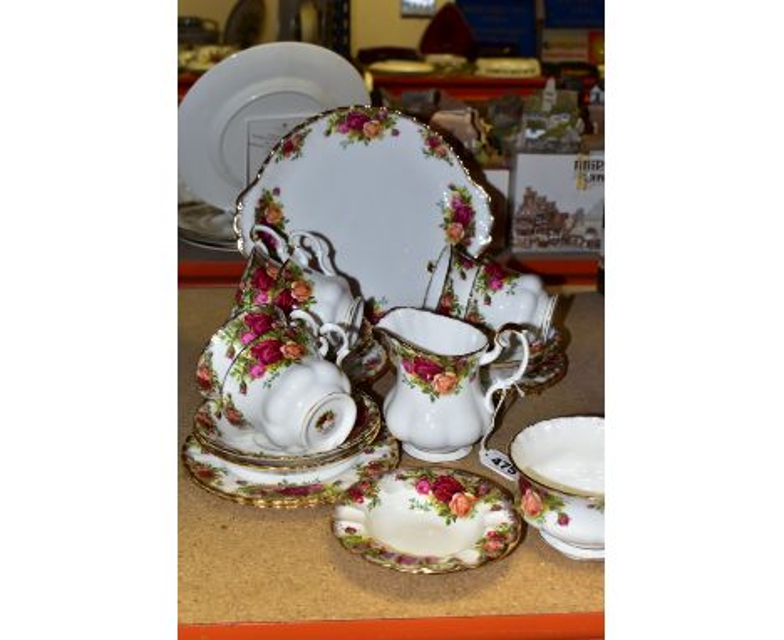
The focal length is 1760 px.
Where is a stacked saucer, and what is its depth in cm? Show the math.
Pixel: (278, 469)
Edges: (183, 461), (397, 458)
Size in pixels = sqrt((397 - 183)^2 + (461 - 458)^2) = 214 px
Physical size: about 16.6 cm
Distance from the camera = focal length * physical size / size in pixels = 1760 * 16.6 / 214 = 136.5 cm
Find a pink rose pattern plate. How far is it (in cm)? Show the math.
Pixel: (369, 200)
Edges: (258, 173), (490, 227)
Size in pixels = sqrt((490 - 258)^2 + (227 - 173)^2) = 238 px
Physical size: about 22.2 cm
Distance from the camera = focal length * physical size / size in pixels = 1760 * 22.2 / 238 = 164.2 cm
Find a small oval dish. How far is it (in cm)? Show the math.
Pixel: (428, 520)
Edges: (332, 518), (520, 523)
Size in pixels = sqrt((520 - 332)^2 + (523 - 518)^2) = 188 px
Physical size: about 13.9 cm
Distance from the camera = focal length * physical size / size in pixels = 1760 * 13.9 / 188 = 130.1 cm
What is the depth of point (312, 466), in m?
1.345
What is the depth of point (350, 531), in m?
1.273
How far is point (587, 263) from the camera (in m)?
1.892
